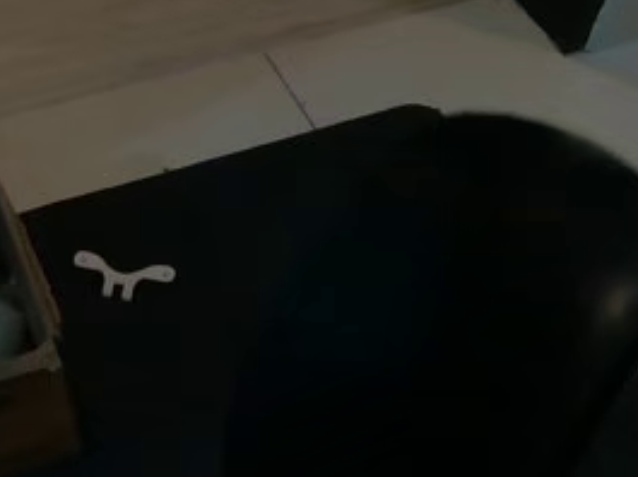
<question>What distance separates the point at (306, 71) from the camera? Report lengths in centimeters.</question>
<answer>Looks like 122.5 cm.</answer>
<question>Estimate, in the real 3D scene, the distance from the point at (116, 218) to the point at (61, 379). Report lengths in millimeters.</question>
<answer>311 mm or so.</answer>
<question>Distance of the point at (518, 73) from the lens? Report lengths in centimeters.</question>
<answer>I'd say 124.8 cm.</answer>
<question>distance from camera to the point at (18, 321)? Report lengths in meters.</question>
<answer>About 0.886 m from the camera.</answer>
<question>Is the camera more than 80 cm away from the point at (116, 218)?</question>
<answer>yes</answer>
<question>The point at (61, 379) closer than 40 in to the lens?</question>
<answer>yes</answer>
